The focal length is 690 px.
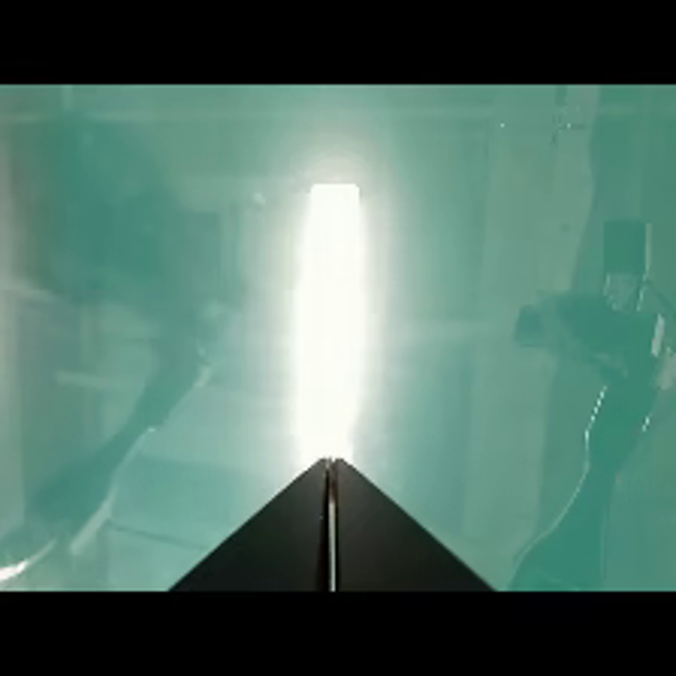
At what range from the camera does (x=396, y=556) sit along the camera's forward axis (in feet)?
0.379

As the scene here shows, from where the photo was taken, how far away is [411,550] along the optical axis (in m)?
0.118

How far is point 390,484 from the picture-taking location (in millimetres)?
401

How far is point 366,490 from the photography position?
0.148 m

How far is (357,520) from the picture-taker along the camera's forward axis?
0.135 meters

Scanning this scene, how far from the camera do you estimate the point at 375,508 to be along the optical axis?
0.449 ft
